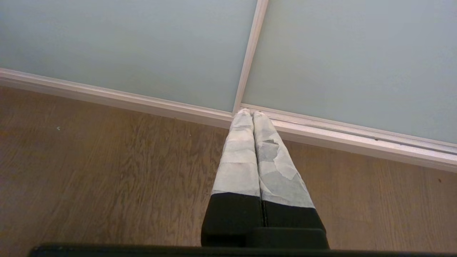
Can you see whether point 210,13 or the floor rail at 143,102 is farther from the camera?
The farther one is the floor rail at 143,102.
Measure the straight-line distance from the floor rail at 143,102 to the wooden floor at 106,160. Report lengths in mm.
I'd say 216 millimetres.
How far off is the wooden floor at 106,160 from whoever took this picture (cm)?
The camera is 71.5 centimetres from the wooden floor at 106,160.
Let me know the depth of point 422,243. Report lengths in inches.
It's roughly 28.7 inches from the lens.
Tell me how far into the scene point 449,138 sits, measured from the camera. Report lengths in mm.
I'd estimate 713 millimetres.
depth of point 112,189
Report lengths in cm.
The depth is 68.1 centimetres.
